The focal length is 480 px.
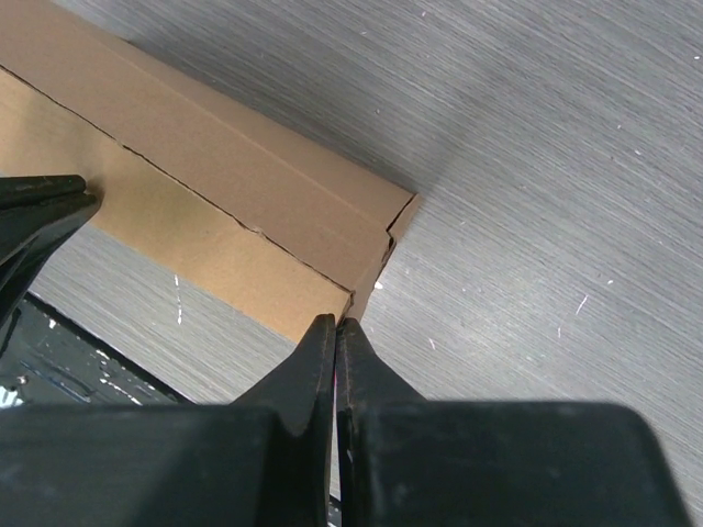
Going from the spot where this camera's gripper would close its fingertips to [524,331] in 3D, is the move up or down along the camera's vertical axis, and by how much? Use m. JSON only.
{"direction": "down", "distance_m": 0.032}

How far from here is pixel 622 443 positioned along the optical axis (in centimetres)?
3.2

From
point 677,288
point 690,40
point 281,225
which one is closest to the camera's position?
point 281,225

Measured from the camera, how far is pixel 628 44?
0.309 m

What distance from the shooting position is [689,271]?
0.333m

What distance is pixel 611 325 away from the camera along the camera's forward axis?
351 millimetres

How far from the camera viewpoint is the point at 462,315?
370mm

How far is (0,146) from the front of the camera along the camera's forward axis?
20.4 centimetres

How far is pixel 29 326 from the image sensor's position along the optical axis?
448mm

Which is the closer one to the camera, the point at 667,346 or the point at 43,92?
the point at 43,92

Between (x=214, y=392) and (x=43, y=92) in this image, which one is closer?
(x=43, y=92)

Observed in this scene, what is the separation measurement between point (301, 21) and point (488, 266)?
0.225 metres

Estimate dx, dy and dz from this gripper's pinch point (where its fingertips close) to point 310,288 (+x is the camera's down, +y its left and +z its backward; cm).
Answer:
(-1.0, 1.1, -4.2)

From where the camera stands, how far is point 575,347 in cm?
35.9

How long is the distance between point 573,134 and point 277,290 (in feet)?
0.809

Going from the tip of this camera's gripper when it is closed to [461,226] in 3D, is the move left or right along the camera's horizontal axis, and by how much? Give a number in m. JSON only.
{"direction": "right", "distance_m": 0.087}

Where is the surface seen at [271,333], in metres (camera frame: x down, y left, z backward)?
(0.060, 0.068, -0.404)

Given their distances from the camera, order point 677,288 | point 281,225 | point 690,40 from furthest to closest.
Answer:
1. point 677,288
2. point 690,40
3. point 281,225

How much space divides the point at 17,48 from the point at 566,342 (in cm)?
37.5

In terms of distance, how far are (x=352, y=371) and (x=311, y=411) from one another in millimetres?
22

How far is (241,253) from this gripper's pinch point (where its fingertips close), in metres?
0.064

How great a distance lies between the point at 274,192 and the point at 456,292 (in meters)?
0.214

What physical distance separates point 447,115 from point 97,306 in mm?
347

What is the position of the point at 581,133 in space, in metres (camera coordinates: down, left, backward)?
(-0.089, -0.157, -0.326)

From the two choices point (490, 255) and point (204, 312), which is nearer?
point (490, 255)

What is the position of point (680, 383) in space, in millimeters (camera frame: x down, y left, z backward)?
(89, -244, -351)

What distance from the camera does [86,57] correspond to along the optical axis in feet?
0.650
